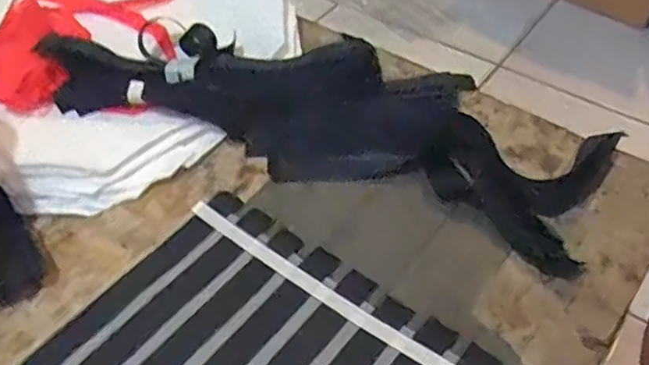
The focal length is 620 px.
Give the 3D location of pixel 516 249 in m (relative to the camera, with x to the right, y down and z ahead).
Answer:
(0.153, 0.054, 0.487)

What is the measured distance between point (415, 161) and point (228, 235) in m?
0.17

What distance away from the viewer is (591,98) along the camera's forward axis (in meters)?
1.16

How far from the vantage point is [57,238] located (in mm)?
537

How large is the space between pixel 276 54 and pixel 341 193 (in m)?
0.18

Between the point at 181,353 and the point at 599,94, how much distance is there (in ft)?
3.16

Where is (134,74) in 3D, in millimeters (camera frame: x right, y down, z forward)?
(-183, -104, 604)

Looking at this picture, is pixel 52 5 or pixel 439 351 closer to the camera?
pixel 439 351

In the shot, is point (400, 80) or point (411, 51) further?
point (411, 51)

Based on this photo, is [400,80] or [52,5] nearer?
[400,80]

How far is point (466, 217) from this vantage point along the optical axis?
0.52 metres

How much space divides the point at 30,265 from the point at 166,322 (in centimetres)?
12.6

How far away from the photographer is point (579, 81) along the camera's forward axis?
1159 mm

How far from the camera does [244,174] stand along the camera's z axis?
566mm

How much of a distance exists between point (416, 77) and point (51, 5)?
0.40m

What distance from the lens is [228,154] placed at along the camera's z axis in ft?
1.90

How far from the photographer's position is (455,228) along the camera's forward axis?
51.2 centimetres

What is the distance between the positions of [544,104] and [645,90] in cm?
18.3

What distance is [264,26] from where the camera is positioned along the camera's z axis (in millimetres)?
636

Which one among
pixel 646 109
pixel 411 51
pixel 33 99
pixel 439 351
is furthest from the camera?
pixel 411 51

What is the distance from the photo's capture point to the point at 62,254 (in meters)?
0.52

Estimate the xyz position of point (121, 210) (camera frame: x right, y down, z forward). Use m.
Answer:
(-0.177, 0.024, 0.546)

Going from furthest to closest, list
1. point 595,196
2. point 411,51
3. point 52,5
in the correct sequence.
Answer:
point 411,51 → point 52,5 → point 595,196
